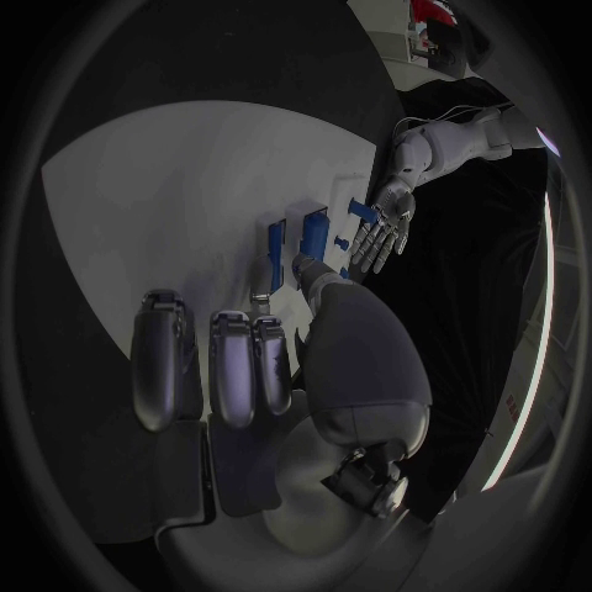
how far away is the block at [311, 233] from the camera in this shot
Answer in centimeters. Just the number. 13.9
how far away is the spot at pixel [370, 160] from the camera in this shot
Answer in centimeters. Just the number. 24.7
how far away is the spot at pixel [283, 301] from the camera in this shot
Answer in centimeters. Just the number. 20.2
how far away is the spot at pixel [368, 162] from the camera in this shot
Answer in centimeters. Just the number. 24.1
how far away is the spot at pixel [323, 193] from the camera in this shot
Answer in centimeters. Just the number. 17.3
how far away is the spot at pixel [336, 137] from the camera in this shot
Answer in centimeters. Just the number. 14.9
